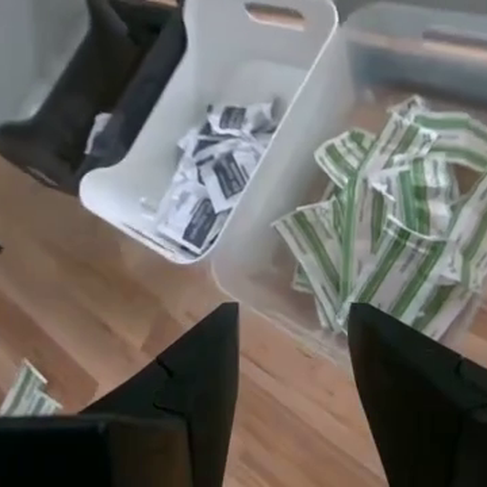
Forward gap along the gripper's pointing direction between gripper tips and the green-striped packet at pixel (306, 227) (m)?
That'd be 0.170 m.
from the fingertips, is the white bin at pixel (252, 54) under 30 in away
yep
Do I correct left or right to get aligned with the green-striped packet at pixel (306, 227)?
Looks like right.
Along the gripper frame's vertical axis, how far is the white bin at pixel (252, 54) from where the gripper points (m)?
In the gripper's own frame, the vertical correction needed to align with the white bin at pixel (252, 54) is 0.075 m up.
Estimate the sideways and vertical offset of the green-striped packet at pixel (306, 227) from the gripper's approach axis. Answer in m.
It's 0.020 m to the right and 0.034 m down.
